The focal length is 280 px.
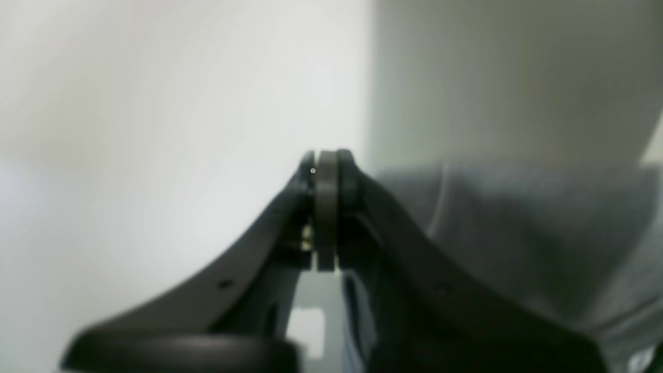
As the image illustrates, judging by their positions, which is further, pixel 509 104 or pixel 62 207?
pixel 62 207

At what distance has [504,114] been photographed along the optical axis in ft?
0.506

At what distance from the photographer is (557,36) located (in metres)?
0.150

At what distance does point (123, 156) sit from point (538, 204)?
267 mm

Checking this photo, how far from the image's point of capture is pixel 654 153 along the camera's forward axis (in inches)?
5.46

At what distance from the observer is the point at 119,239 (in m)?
0.201

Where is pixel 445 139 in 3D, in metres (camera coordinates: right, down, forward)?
(0.064, -0.027, 0.160)

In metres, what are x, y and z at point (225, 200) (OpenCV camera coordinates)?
(-0.070, 0.009, 0.186)

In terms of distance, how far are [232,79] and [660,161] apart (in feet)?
0.799

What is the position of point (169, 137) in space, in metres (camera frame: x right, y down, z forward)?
(-0.114, -0.035, 0.199)

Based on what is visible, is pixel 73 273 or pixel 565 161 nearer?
pixel 565 161

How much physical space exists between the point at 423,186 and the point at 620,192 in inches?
3.74

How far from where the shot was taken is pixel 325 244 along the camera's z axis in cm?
9.6

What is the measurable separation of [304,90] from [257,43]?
48mm

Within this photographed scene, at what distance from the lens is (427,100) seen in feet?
0.536

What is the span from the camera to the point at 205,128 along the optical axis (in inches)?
7.61

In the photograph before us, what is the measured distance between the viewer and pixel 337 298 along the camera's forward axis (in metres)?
0.165

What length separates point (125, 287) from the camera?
19.7 cm

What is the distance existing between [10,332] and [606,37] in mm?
442

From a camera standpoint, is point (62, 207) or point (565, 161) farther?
point (62, 207)

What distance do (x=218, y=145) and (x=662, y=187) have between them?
0.809 ft
